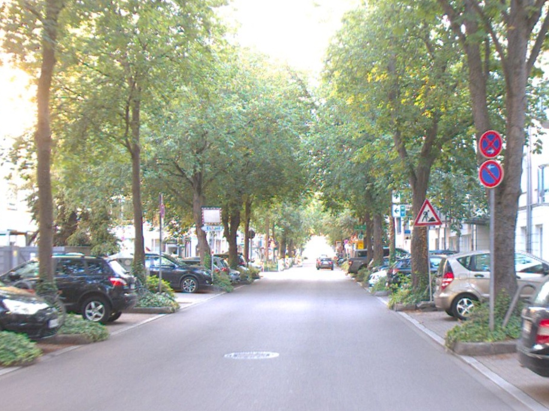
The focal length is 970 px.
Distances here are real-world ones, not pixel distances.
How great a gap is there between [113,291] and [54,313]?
704 cm

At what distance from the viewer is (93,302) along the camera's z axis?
23549 millimetres

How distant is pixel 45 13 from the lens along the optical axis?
1935 cm

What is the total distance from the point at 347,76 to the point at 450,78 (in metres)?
3.32

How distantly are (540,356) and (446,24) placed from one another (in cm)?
800

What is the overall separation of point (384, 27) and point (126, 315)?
9388 mm

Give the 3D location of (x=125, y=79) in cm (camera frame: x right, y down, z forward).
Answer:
(-383, -310, 2556)

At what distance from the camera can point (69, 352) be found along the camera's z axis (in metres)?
15.6

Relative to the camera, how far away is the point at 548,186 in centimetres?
3427

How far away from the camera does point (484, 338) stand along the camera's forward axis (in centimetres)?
1469

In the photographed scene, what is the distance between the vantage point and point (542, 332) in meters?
10.2

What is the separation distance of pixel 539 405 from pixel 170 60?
64.1ft

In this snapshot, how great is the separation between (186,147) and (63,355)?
2584 cm

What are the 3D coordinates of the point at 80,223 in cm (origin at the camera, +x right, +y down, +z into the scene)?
(-1113, 98, 5691)

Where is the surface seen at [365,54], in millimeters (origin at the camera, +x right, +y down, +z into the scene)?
(2232, -3515, 23649)

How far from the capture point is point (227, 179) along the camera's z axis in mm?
53391

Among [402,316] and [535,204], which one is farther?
[535,204]

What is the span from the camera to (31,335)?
15.1m

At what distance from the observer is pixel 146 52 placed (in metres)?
24.4
